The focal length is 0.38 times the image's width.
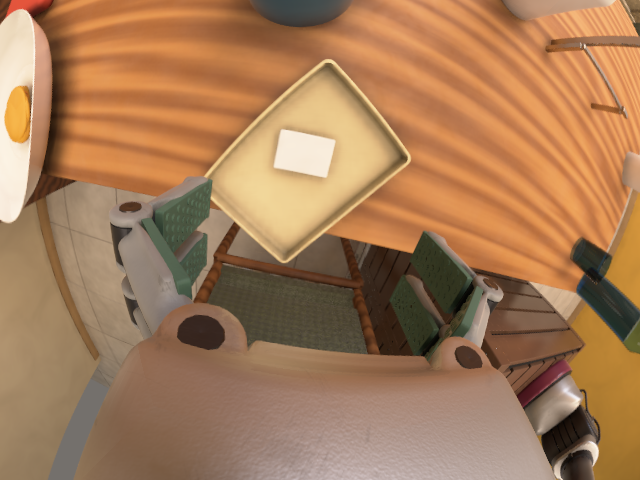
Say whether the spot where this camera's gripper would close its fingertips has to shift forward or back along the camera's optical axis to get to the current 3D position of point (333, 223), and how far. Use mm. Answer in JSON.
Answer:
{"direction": "forward", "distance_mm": 123}

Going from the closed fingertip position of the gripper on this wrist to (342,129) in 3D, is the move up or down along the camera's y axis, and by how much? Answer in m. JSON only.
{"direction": "up", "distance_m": 0.113}

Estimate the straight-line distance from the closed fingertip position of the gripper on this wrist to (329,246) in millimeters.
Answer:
1010

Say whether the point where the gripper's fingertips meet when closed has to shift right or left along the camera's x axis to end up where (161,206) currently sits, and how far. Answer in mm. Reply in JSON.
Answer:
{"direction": "left", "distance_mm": 50}

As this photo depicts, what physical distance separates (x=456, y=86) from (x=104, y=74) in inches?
16.40

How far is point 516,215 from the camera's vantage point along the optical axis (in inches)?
11.16

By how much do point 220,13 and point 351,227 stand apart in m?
0.283

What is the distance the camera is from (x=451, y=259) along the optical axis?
0.329ft

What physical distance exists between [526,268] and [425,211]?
10.62 inches

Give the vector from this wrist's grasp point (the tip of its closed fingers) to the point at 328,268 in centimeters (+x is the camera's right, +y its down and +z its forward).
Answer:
(4.6, 13.5, 106.4)

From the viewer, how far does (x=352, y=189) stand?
0.255 meters

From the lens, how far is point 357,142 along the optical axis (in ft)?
0.762

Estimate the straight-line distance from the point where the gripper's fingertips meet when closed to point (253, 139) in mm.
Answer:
155

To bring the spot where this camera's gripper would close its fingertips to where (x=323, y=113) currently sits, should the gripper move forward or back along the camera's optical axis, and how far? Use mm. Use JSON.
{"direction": "forward", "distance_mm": 88}

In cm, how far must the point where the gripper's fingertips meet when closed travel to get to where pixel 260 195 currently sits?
14.6

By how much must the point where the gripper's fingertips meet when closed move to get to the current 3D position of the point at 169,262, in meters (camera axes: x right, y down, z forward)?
(-0.031, 0.001, -0.079)

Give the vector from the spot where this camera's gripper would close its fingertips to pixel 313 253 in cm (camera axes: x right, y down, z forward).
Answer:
(-2.6, 5.9, 102.1)

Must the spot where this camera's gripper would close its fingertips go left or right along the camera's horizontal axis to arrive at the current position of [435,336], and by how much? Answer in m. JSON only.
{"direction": "right", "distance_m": 0.060}

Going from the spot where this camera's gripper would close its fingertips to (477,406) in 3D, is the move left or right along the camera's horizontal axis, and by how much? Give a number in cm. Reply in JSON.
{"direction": "right", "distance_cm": 3.3}

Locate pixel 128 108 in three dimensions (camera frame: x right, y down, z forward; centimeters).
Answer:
(-22.1, -15.2, 19.4)
